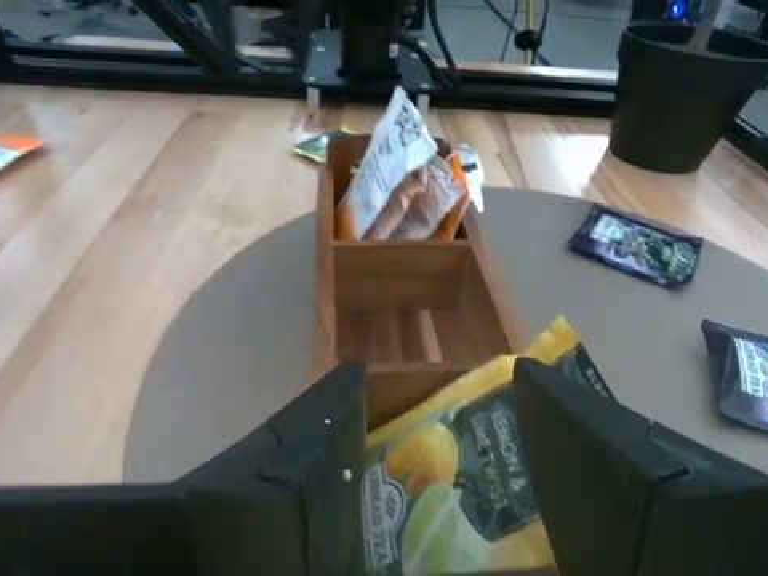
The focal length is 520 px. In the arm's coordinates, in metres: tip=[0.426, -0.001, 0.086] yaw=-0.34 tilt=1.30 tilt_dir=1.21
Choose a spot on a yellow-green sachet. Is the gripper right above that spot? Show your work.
Yellow-green sachet: pixel (468, 464)
Where the gripper would land: (417, 534)
Offset right in the picture ~ 0.015 m
Offset up in the picture ~ 0.016 m
Picture right, in the arm's axes = (cos(yaw), sin(yaw)) = (cos(-0.34), sin(-0.34)) = (0.943, -0.333)
Picture up, in the arm's axes = (-sin(yaw), cos(yaw)) = (0.333, 0.943)
Move = offset right * picture right + offset up * picture up = 0.015 * (0.943, -0.333) + 0.016 * (0.333, 0.943) = (0.019, 0.010) m
New position = tip + move = (0.426, -0.001) + (0.019, 0.010) = (0.445, 0.009) m
Length of the move = sqrt(0.019**2 + 0.010**2) = 0.021 m
Lined up (within 0.02 m)? 0.021 >= 0.02, so no
